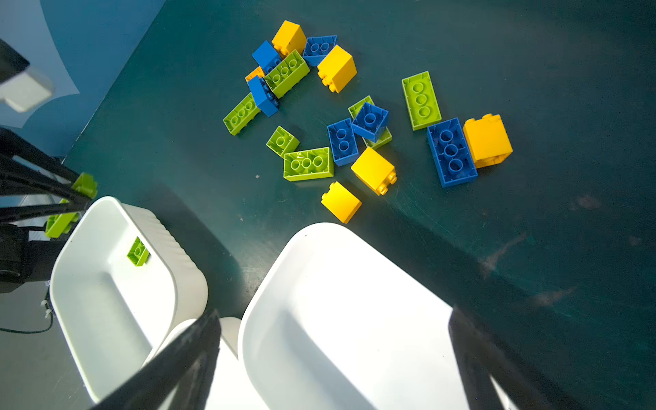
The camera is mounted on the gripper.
**Is the blue studded plastic brick seen at (340, 130) positioned left of the gripper? Answer yes or no.**
No.

**which way does the blue studded plastic brick seen at (340, 130) need to move to get to the yellow brick seen at (486, 135)? left or right?**
Right.

**down or up in the image to keep the gripper away from the yellow brick seen at (486, 135)?**
Down.

**From the gripper, is the green brick seen at (418, 86) toward the left or right edge of the image?**
Right.

